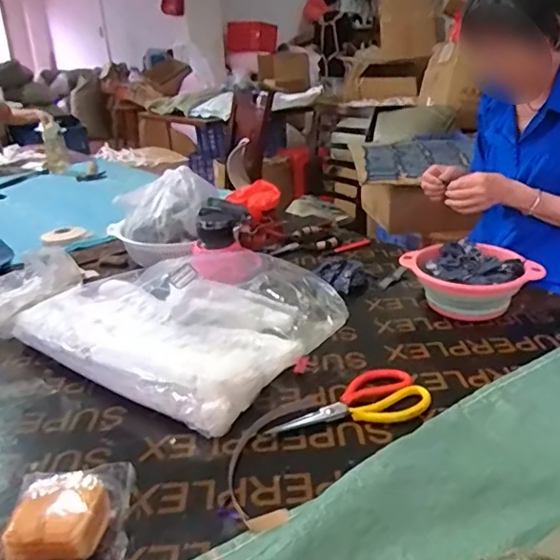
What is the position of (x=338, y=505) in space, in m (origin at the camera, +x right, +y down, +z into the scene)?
(0.056, 0.213, 0.540)

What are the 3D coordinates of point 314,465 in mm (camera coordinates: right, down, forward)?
(39, 205, 633)

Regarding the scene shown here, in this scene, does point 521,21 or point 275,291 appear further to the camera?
point 521,21

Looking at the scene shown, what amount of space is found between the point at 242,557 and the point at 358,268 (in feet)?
2.074

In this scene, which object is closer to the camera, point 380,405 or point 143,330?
point 380,405

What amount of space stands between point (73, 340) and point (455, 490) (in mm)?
552

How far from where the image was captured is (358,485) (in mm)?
557

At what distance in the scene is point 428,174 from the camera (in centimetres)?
115.2

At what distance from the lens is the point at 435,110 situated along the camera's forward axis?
270.2 cm

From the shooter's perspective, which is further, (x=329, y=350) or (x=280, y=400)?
(x=329, y=350)

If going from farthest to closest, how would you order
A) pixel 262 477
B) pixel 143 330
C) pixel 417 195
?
1. pixel 417 195
2. pixel 143 330
3. pixel 262 477

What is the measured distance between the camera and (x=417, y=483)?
565 millimetres

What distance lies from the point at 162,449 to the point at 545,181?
2.888ft

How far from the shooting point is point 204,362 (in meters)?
0.725

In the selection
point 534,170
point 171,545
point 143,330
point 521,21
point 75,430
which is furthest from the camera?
point 534,170

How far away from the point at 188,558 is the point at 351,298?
60.0cm

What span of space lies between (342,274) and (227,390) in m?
0.411

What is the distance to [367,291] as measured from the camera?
41.48 inches

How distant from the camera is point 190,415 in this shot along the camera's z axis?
2.251 ft

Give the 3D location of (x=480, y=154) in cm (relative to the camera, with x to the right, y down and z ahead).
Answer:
(45.8, -28.6, 125.7)

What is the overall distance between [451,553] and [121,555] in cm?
29.9

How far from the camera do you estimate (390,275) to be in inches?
42.43

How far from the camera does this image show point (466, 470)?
583mm
